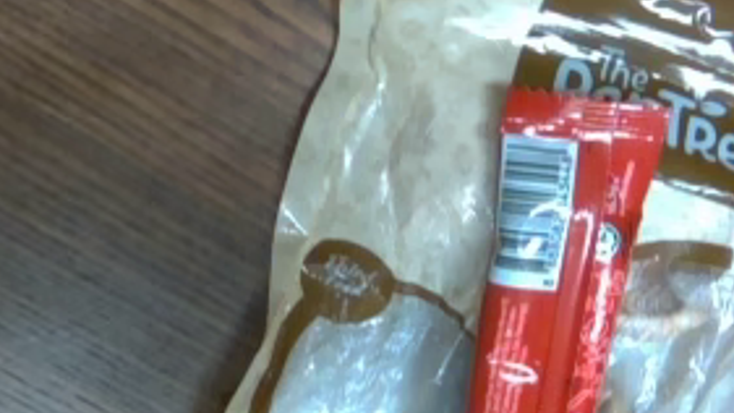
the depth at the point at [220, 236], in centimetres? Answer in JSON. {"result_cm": 21.9}
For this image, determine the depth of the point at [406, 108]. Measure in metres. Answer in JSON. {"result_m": 0.200}
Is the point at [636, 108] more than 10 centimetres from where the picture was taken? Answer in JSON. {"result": true}
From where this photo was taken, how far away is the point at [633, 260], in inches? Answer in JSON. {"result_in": 7.8}
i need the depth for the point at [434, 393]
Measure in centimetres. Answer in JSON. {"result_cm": 21.3}
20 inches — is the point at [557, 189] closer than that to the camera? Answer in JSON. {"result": true}
